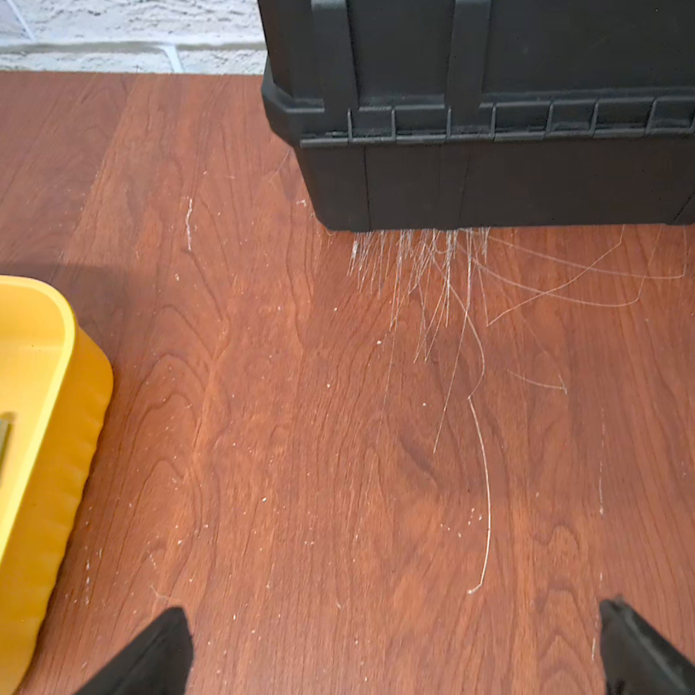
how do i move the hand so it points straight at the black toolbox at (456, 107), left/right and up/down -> Shift 3.0 cm to the right and 10.5 cm up.
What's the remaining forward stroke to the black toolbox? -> That'd be 23.2 cm.
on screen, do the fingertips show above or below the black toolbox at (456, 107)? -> The fingertips appear below the black toolbox at (456, 107) in the image.
